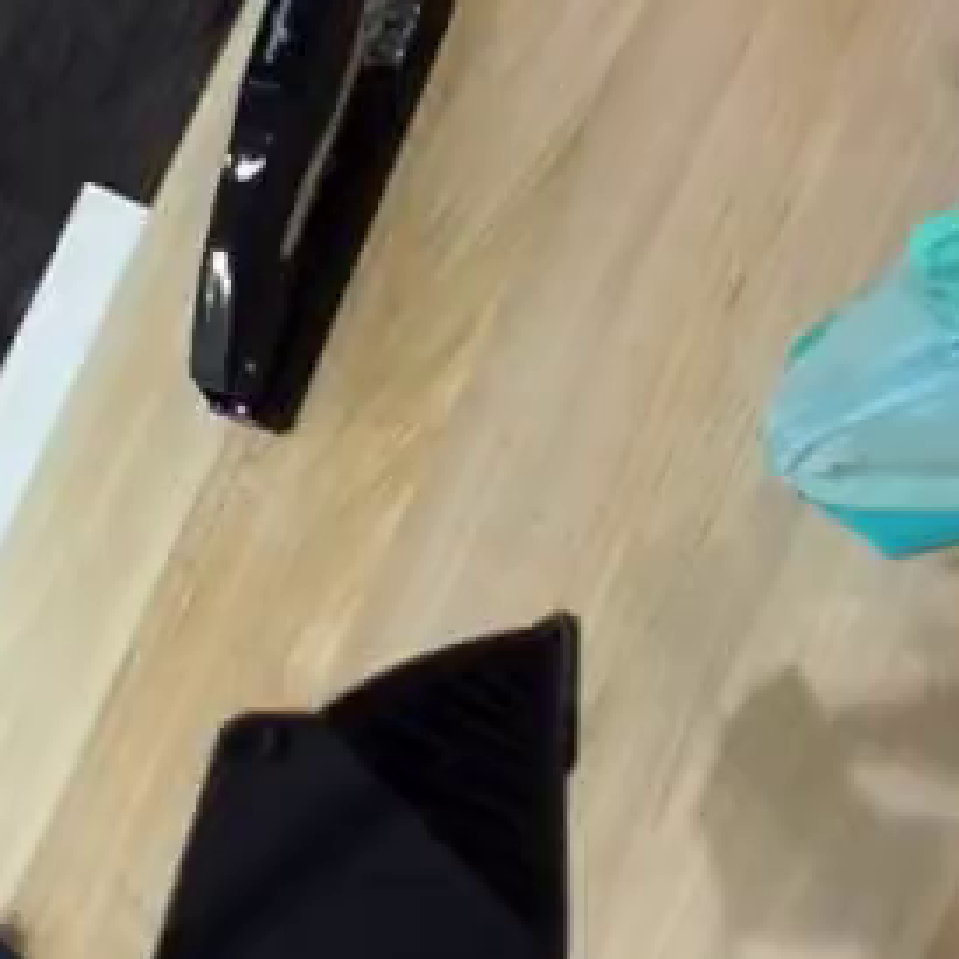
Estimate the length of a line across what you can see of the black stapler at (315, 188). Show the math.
Physical size ≈ 6.1 cm
Edges: (225, 158), (374, 208)
Size in the image = √((374 - 225)² + (208 - 158)²) = 157 px
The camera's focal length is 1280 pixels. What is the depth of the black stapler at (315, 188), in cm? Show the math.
Depth = focal length · physical size / size in the image = 1280 · 6.1 / 157 = 49.7 cm
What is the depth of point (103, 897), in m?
0.501
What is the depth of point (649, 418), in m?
0.438
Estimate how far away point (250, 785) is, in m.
0.154
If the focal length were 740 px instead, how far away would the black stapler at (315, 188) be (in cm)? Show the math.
Depth = focal length · physical size / size in the image = 740 · 6.1 / 157 = 28.8 cm
